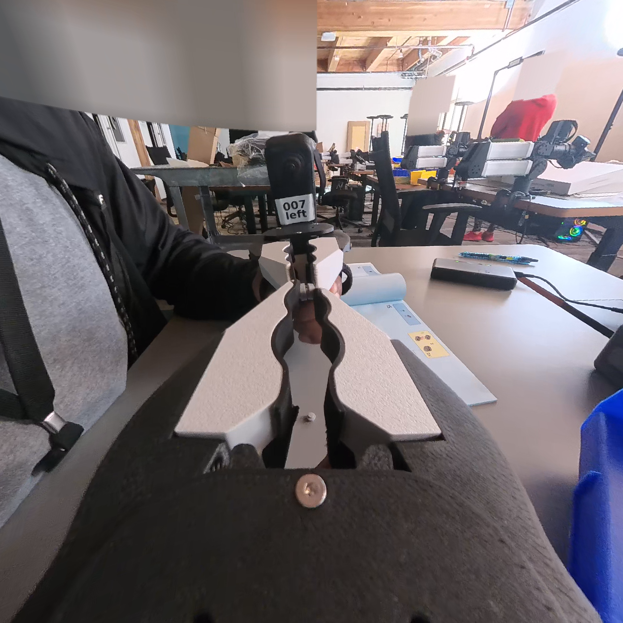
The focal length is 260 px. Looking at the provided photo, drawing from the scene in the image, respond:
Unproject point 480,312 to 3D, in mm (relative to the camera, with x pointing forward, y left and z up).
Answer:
(381, -246, -2)

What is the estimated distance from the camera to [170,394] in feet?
0.24

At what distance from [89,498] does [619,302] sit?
620mm

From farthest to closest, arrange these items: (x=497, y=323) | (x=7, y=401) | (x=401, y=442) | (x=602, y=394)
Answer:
(x=497, y=323), (x=602, y=394), (x=7, y=401), (x=401, y=442)

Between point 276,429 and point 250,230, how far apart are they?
2762mm

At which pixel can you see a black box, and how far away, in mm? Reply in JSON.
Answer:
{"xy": [473, 278], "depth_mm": 452}

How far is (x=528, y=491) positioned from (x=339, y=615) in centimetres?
22.5

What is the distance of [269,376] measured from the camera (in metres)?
0.08

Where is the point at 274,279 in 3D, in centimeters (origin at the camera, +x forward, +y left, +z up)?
(17.7, 2.5, 2.2)

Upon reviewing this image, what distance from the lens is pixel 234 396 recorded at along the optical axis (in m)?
0.07

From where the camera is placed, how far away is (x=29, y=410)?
0.570 ft

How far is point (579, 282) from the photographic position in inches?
17.94

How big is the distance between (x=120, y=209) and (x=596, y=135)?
529.7cm

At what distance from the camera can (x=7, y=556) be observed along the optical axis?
160mm

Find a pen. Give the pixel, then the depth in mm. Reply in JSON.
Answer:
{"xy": [497, 257], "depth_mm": 546}

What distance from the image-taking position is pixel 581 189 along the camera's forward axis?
1.13m

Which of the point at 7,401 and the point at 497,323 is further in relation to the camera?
the point at 497,323

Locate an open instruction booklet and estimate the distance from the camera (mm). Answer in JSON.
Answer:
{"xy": [404, 323], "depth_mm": 362}

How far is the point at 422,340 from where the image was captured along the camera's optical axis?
32.8 cm

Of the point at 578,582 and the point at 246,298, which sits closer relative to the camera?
the point at 578,582
